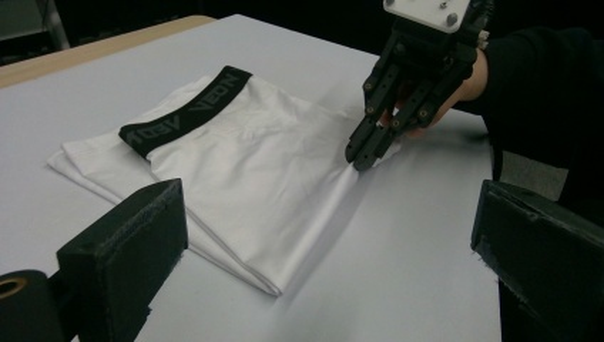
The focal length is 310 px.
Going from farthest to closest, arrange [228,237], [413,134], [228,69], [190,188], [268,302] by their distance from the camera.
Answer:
1. [228,69]
2. [413,134]
3. [190,188]
4. [228,237]
5. [268,302]

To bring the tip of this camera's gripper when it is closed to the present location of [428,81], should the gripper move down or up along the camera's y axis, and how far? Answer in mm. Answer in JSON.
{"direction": "up", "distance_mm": 80}

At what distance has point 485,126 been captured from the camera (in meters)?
0.417

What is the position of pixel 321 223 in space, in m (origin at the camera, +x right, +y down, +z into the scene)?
(0.015, 0.040, 0.242)

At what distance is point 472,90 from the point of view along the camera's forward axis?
1.018 feet

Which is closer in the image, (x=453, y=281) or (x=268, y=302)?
(x=268, y=302)

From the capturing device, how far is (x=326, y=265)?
22.3 centimetres

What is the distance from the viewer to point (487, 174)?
1.101ft

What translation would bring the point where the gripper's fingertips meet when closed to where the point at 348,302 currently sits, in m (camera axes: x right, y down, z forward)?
(0.021, 0.080, 0.091)

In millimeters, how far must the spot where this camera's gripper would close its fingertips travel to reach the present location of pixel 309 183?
161

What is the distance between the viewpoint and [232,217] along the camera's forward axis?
23.6 centimetres

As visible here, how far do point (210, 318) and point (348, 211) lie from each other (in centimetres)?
13.5

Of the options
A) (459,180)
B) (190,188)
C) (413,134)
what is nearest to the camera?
(190,188)

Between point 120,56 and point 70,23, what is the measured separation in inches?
77.35

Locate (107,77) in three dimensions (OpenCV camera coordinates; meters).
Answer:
(-0.236, -0.113, 0.372)

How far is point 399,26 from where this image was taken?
227 millimetres

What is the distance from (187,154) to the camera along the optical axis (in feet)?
0.919

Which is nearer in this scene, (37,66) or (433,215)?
(433,215)

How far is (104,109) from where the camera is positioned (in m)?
0.322

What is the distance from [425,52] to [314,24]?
2.775 ft

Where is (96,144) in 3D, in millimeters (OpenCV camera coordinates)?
(-182, -24, 271)

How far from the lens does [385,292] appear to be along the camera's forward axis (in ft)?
0.702

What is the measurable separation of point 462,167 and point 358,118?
0.126m

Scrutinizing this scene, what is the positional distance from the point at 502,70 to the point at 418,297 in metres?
0.243

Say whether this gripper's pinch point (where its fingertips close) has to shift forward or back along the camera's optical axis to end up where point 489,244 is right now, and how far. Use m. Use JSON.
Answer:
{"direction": "back", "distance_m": 0.032}

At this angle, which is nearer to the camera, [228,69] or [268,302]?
[268,302]

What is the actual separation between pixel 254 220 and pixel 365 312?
0.102 m
